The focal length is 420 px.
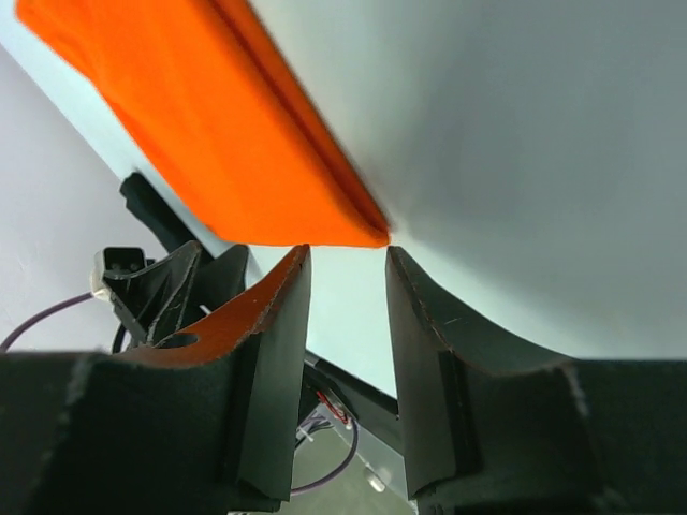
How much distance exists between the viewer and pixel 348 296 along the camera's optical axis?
0.26m

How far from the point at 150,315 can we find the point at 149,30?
0.25m

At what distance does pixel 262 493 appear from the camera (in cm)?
8.6

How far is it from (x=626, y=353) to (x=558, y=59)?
88 mm

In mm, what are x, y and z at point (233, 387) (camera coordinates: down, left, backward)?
(20, 18, -67)

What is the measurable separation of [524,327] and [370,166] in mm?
79

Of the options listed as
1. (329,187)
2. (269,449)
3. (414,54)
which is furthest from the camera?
(329,187)

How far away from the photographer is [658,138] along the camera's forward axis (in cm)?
8.6

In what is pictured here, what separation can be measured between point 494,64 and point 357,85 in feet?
0.16

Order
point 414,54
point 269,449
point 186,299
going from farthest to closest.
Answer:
1. point 186,299
2. point 414,54
3. point 269,449

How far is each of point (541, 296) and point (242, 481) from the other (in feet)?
0.35

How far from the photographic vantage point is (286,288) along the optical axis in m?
0.11

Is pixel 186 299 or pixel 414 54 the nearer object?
pixel 414 54

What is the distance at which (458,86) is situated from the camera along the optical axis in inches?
4.37

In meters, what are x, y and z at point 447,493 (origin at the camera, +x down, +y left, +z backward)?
(0.039, -0.017, -0.070)

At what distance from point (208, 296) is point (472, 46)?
293mm

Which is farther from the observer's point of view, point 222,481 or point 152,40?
point 152,40

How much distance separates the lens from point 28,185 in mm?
685

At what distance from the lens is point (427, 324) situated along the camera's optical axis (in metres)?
0.08

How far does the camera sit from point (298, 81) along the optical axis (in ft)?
0.51

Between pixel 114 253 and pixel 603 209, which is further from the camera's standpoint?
pixel 114 253

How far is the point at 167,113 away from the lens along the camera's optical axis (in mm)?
233

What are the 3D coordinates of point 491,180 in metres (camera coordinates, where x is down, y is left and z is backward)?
(-0.023, -0.042, -0.122)
